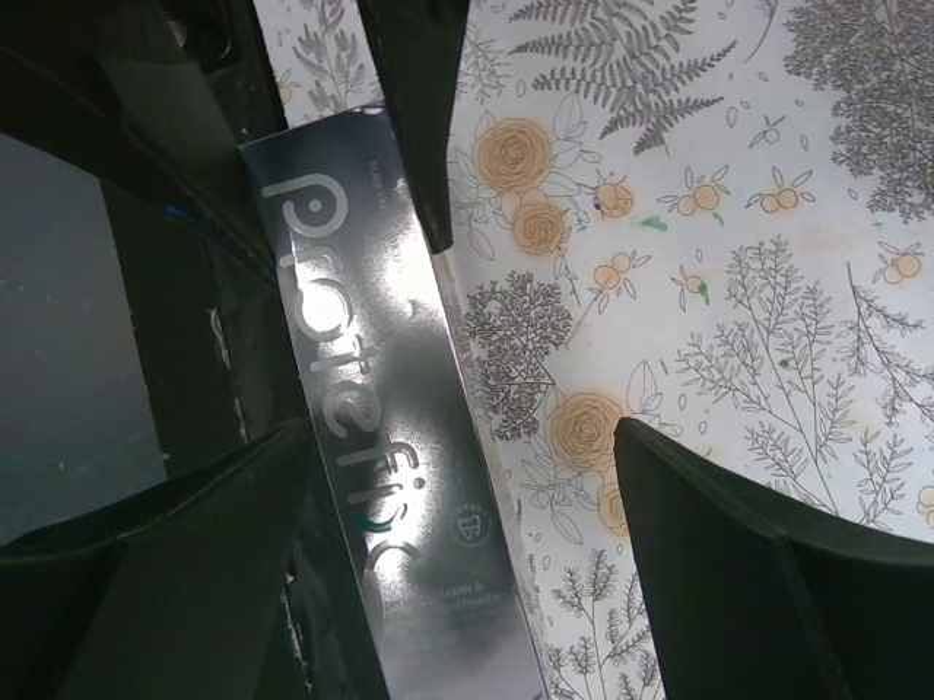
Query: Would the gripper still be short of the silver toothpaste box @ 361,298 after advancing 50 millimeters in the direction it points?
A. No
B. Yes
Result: A. No
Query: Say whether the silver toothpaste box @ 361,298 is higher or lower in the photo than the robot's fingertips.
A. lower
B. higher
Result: B. higher
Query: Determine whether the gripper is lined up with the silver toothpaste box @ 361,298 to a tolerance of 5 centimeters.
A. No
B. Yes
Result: B. Yes
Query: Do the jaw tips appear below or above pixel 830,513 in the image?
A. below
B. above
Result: B. above
